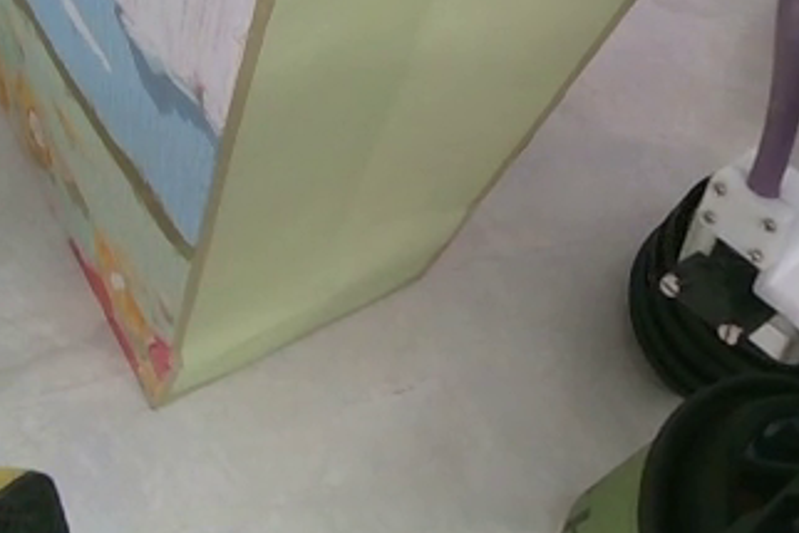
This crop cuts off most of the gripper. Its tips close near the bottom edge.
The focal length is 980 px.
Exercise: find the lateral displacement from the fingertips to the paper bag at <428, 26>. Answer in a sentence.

Seen from the wrist camera, the paper bag at <428, 26> is offset from the fingertips by 2.1 cm to the left.

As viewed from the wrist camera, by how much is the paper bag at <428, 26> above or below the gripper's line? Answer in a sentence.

Relative to where the jaws point in the wrist view, the paper bag at <428, 26> is 1.3 cm up.

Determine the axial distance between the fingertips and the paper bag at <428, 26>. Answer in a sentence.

Only counting the approach direction, the paper bag at <428, 26> is forward of the fingertip plane by 10.7 cm.

